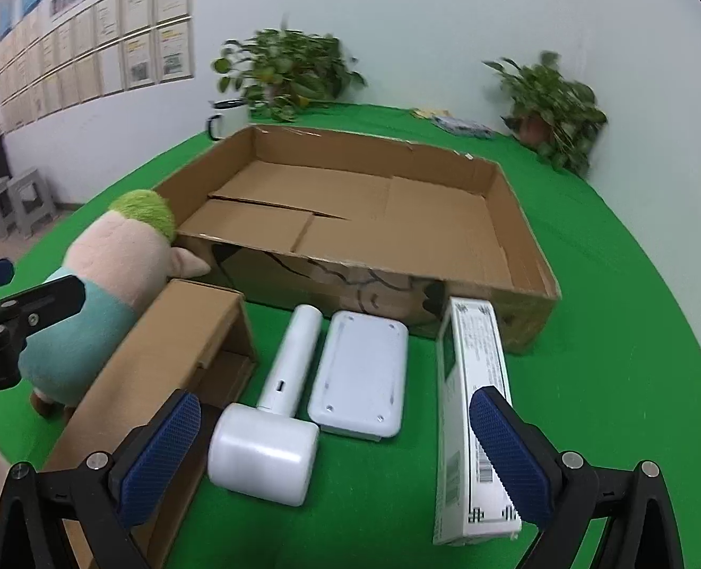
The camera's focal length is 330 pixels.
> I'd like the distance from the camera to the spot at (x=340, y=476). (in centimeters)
22.3 cm.
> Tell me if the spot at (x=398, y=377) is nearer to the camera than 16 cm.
No.
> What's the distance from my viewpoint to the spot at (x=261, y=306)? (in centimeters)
34.8 cm.
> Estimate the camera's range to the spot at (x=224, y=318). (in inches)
9.0 in.
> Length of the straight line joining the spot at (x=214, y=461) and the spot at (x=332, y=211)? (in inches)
15.7 in.
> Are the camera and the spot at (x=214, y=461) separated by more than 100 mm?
Yes.
